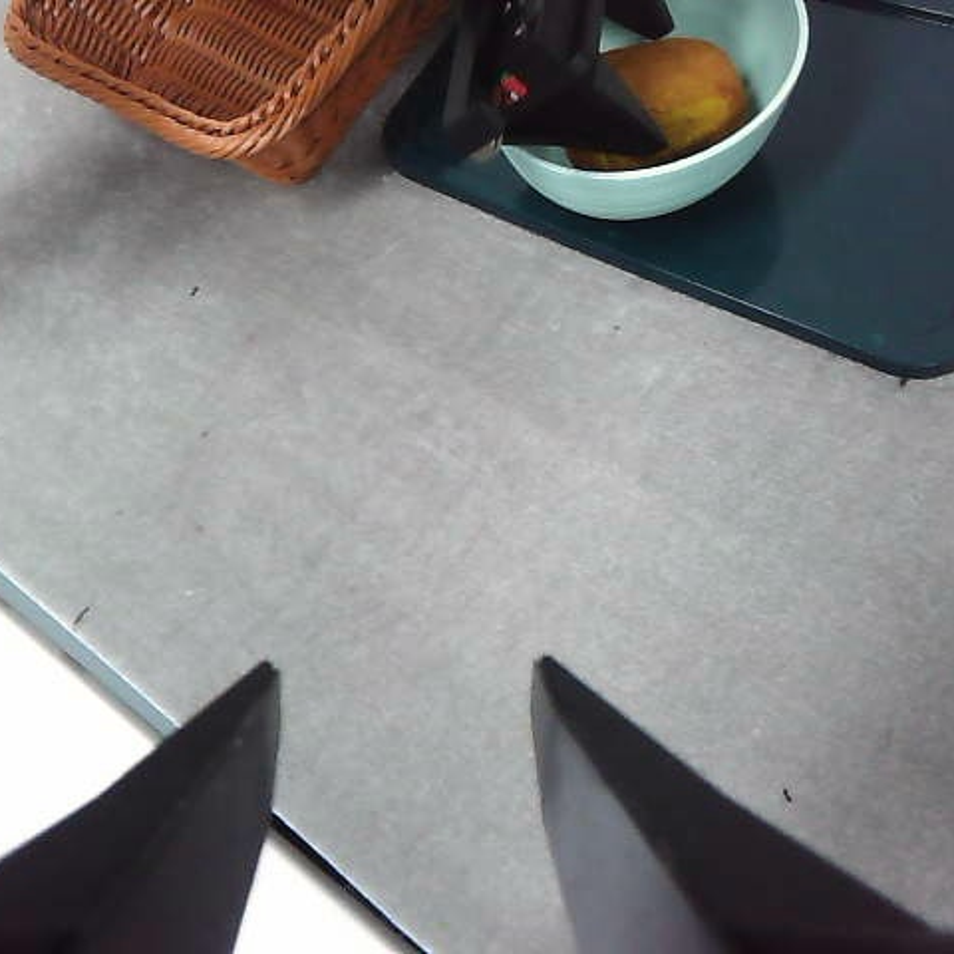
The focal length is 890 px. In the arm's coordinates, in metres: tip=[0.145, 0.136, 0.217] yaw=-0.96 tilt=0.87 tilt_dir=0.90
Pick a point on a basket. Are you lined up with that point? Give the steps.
Basket: pixel (217, 68)
Spot straight below the gripper: (589, 820)
Gap right in the image ≈ -0.160 m
Gap up in the image ≈ 0.368 m
Image right, in the arm's axes = (cos(yaw), sin(yaw)) = (cos(-0.96), sin(-0.96)) = (0.574, -0.819)
Image up, in the arm's axes = (-sin(yaw), cos(yaw)) = (0.819, 0.574)
Move = gap right · image right + gap up · image up = -0.160 · (0.574, -0.819) + 0.368 · (0.819, 0.574) = (0.210, 0.342) m
New position = tip + move = (0.145, 0.136) + (0.210, 0.342) = (0.355, 0.478) m
Distance to move = √(0.210² + 0.342²) = 0.401 m
Lined up (within 0.02 m)? 0.401 ≥ 0.02, so no
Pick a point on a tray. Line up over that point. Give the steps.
Tray: pixel (883, 221)
Spot straight below the gripper: (589, 820)
Gap right in the image ≈ 0.128 m
Gap up in the image ≈ 0.211 m
Image right, in the arm's axes = (cos(yaw), sin(yaw)) = (cos(-0.96), sin(-0.96)) = (0.574, -0.819)
Image up, in the arm's axes = (-sin(yaw), cos(yaw)) = (0.819, 0.574)
Move = gap right · image right + gap up · image up = 0.128 · (0.574, -0.819) + 0.211 · (0.819, 0.574) = (0.246, 0.016) m
New position = tip + move = (0.145, 0.136) + (0.246, 0.016) = (0.391, 0.152) m
Distance to move = √(0.246² + 0.016²) = 0.247 m
Lined up already (within 0.02 m)? 0.247 ≥ 0.02, so no
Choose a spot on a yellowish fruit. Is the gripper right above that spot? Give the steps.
Yellowish fruit: pixel (668, 96)
Spot straight below the gripper: (589, 820)
Gap right in the image ≈ 0.055 m
Gap up in the image ≈ 0.248 m
Image right, in the arm's axes = (cos(yaw), sin(yaw)) = (cos(-0.96), sin(-0.96)) = (0.574, -0.819)
Image up, in the arm's axes = (-sin(yaw), cos(yaw)) = (0.819, 0.574)
Move = gap right · image right + gap up · image up = 0.055 · (0.574, -0.819) + 0.248 · (0.819, 0.574) = (0.235, 0.097) m
New position = tip + move = (0.145, 0.136) + (0.235, 0.097) = (0.380, 0.233) m
Distance to move = √(0.235² + 0.097²) = 0.254 m
Lined up (within 0.02 m)? 0.254 ≥ 0.02, so no
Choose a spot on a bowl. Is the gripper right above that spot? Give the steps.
Bowl: pixel (644, 193)
Spot straight below the gripper: (589, 820)
Gap right in the image ≈ 0.042 m
Gap up in the image ≈ 0.208 m
Image right, in the arm's axes = (cos(yaw), sin(yaw)) = (cos(-0.96), sin(-0.96)) = (0.574, -0.819)
Image up, in the arm's axes = (-sin(yaw), cos(yaw)) = (0.819, 0.574)
Move = gap right · image right + gap up · image up = 0.042 · (0.574, -0.819) + 0.208 · (0.819, 0.574) = (0.194, 0.085) m
New position = tip + move = (0.145, 0.136) + (0.194, 0.085) = (0.339, 0.221) m
Distance to move = √(0.194² + 0.085²) = 0.212 m
Lined up (within 0.02 m)? 0.212 ≥ 0.02, so no
